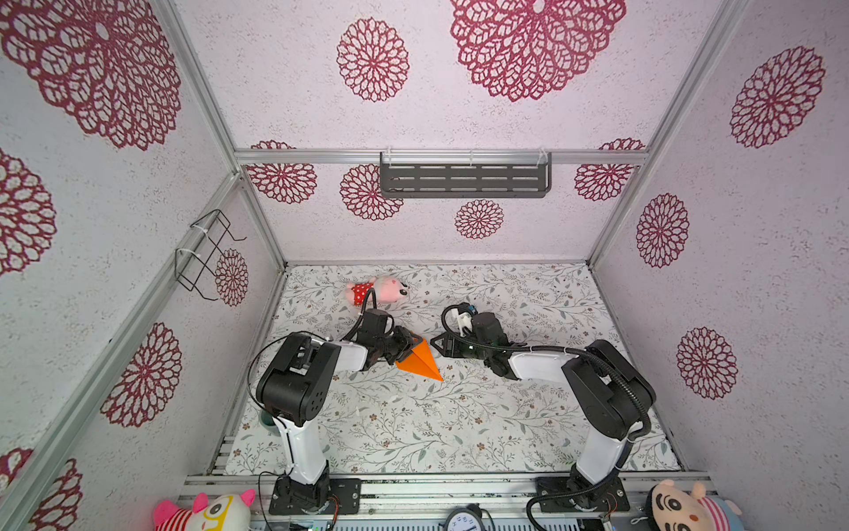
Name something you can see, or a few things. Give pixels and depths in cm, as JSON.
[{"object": "pink white plush toy", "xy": [225, 512], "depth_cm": 67.1}]
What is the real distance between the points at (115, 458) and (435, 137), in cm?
100.2
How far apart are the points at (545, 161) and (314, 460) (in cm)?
94.6
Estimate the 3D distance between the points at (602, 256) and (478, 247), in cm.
46.4
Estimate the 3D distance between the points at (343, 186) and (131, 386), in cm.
73.2
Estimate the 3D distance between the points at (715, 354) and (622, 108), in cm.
65.9
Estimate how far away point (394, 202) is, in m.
1.095
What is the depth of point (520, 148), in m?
0.950
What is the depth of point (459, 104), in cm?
85.9
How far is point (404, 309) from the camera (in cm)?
110.7
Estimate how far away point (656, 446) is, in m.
0.829
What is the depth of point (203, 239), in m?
0.794
